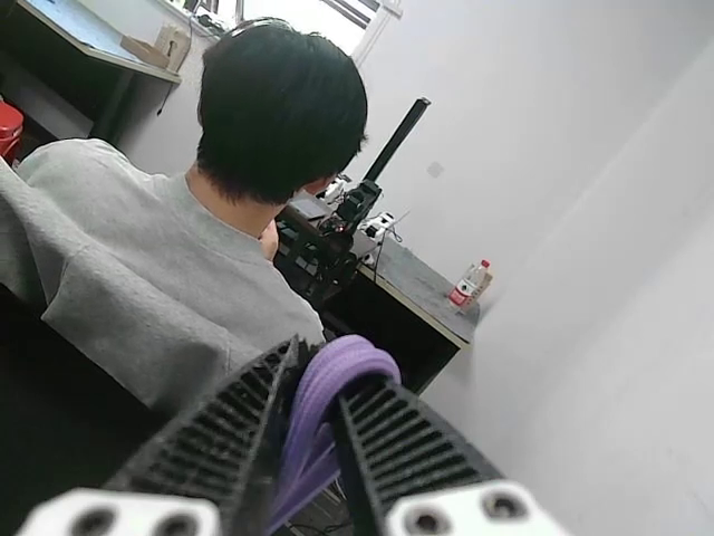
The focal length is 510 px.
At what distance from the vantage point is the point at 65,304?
0.52 metres

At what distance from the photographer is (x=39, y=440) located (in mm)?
476

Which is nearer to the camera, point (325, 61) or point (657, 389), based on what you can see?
point (325, 61)

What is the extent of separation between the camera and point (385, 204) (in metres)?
2.32

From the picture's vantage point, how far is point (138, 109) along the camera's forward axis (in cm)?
258.3

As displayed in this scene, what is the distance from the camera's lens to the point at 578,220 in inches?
80.87

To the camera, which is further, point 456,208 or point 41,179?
point 456,208

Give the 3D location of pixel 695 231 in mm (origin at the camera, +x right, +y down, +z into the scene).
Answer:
(961, -88, 1412)

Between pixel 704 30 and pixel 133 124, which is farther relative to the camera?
pixel 133 124

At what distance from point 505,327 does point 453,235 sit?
47.2 centimetres

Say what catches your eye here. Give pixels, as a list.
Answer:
- purple strap (336, 385)

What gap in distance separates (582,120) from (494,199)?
45.6cm

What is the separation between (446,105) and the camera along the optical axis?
7.169 ft

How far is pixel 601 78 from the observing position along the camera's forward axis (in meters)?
2.01

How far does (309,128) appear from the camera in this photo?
567 millimetres

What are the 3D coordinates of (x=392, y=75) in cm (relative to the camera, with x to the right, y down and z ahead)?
(18.6, -83.2, 224.7)

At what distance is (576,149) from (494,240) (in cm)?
48.8

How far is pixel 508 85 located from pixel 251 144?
1.82 m
